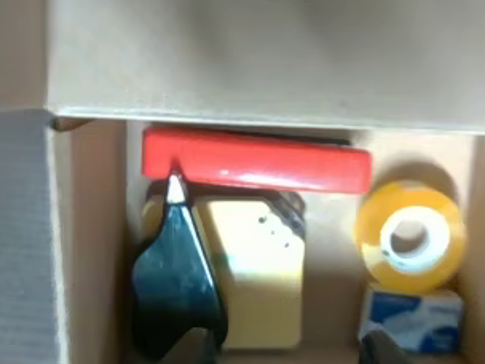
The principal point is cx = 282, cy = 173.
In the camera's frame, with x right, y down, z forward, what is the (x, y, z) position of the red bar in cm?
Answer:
[-2.5, -0.7, 23.6]
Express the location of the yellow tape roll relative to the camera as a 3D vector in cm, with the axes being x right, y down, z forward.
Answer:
[6.9, 5.2, 27.6]
